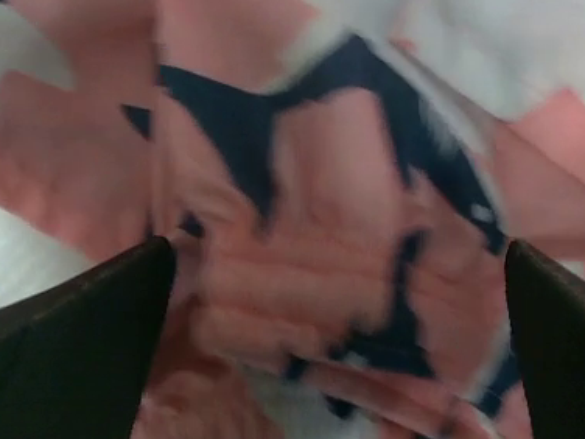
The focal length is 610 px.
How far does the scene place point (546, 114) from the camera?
14.9 cm

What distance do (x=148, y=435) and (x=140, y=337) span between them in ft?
0.137

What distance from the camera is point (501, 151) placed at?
0.152 metres

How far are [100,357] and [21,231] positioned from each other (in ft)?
0.238

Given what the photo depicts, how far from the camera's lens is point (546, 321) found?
0.361 feet

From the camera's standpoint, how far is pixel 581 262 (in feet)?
0.557

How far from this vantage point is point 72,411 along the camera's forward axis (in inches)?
4.09

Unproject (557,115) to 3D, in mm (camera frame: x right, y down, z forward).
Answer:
(69, -27, 150)

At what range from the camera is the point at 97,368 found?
11.3cm

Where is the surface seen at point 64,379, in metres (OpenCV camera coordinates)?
(-0.035, 0.025, 0.101)

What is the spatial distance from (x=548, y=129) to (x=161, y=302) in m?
0.105

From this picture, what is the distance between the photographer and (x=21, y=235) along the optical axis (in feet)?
0.563

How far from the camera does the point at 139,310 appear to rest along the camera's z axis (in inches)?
5.17

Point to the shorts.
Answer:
(360, 35)
